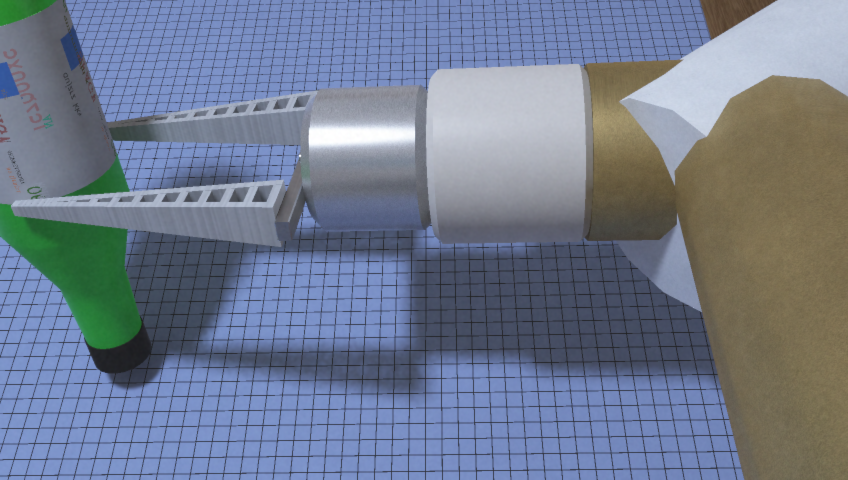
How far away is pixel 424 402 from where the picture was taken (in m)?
0.435

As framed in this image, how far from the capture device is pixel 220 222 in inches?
12.89

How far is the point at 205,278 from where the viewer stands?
19.12 inches

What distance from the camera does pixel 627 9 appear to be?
608 mm

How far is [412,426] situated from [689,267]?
170 mm

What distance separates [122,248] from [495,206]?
188mm

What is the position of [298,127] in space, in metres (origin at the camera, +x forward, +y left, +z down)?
(0.387, 0.058, -0.052)

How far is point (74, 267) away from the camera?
1.247ft

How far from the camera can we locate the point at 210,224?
0.329 metres

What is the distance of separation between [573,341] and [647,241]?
0.118m

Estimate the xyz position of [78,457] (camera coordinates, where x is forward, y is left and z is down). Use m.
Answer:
(0.425, 0.177, 0.111)

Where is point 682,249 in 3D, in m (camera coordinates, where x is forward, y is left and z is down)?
(0.330, -0.103, 0.004)

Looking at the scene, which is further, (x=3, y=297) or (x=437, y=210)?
(x=3, y=297)

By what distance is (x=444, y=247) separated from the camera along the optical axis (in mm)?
492

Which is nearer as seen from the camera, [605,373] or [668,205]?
[668,205]

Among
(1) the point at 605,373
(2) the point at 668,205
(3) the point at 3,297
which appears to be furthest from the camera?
(3) the point at 3,297

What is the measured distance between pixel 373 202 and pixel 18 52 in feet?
0.483

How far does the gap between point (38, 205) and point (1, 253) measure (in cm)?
18.7

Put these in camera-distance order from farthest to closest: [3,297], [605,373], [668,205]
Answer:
[3,297]
[605,373]
[668,205]

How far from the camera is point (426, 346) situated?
0.454 m

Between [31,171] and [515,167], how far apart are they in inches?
7.81

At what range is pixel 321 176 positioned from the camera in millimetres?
331
